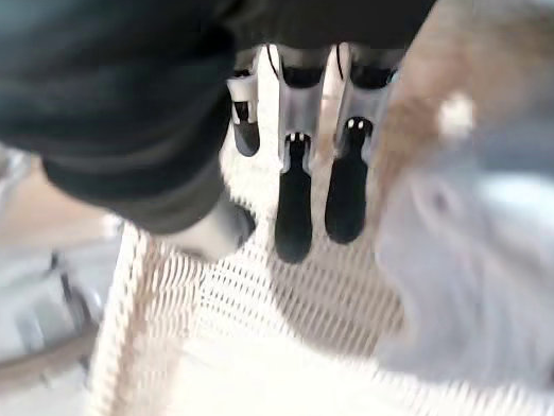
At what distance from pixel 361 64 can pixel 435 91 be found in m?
0.13

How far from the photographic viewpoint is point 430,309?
206mm

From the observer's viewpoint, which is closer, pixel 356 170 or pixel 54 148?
pixel 54 148

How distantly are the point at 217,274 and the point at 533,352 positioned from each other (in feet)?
0.65

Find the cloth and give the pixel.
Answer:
(481,273)

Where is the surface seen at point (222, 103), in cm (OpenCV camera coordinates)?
(-1.5, -2.7, 9.0)

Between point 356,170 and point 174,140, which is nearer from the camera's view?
point 174,140

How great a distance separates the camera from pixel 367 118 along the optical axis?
12.6 cm

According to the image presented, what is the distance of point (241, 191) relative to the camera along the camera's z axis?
9.85 inches

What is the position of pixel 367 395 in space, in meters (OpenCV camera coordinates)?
(0.063, 0.130, 0.229)

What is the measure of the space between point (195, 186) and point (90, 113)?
3.7cm

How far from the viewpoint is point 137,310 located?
0.21m

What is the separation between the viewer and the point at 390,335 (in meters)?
0.23

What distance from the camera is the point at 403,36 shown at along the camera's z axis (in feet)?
0.29

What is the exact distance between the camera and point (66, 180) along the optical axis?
0.08m

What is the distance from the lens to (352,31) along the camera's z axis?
0.264 ft

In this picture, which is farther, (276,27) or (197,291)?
(197,291)

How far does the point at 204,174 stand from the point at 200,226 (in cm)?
3.3
